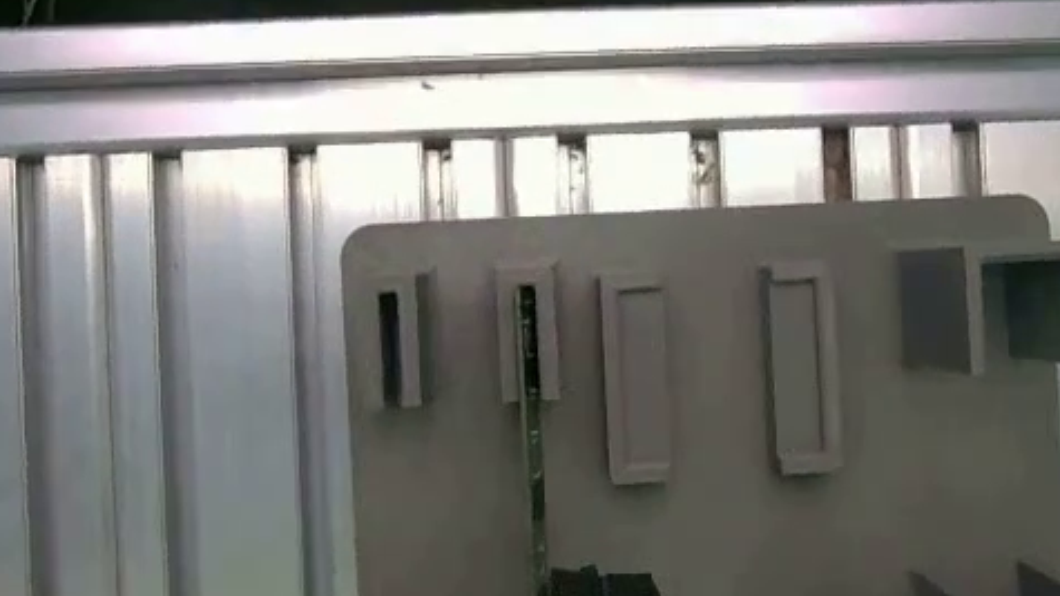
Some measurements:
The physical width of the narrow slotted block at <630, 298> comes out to 0.018 metres.
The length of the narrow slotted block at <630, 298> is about 0.057 metres.
